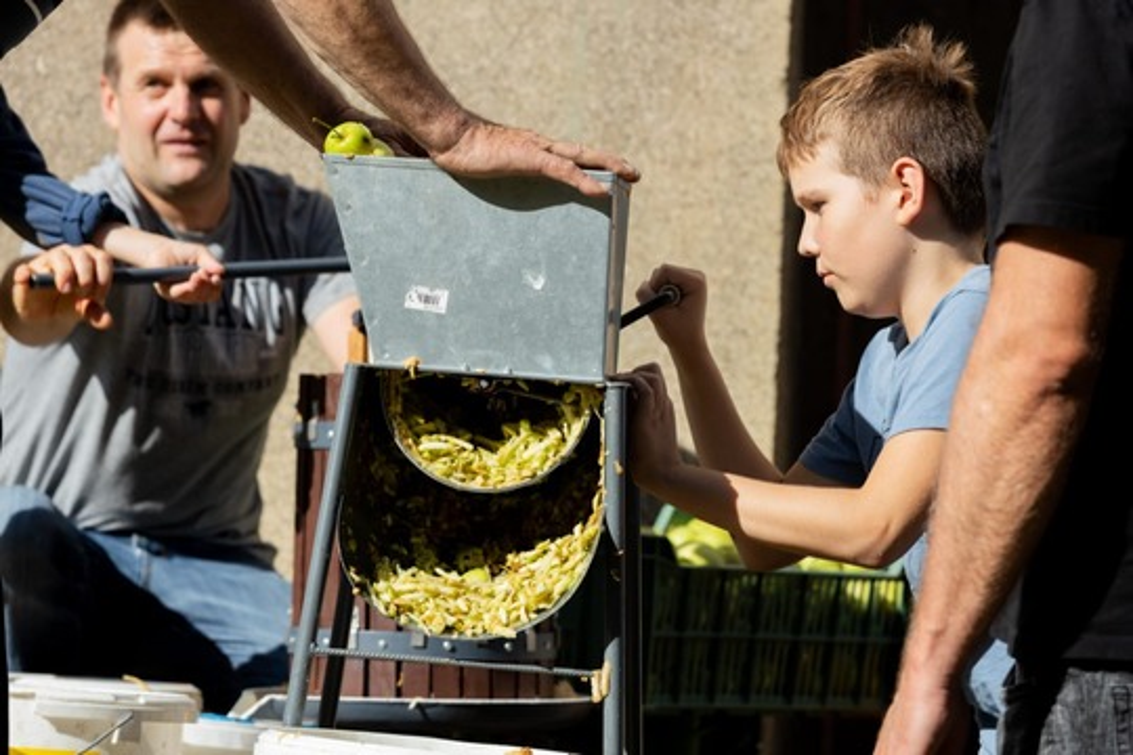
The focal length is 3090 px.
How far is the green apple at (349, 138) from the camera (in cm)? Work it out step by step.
Edges: (322, 147), (393, 151)
Real size ≈ 10.2 cm
Size in the image = √((393 − 322)² + (151 − 147)²) = 71 px
Depth = focal length × real size ÷ size in the image = 3090 × 10.2 ÷ 71 = 443.9 cm
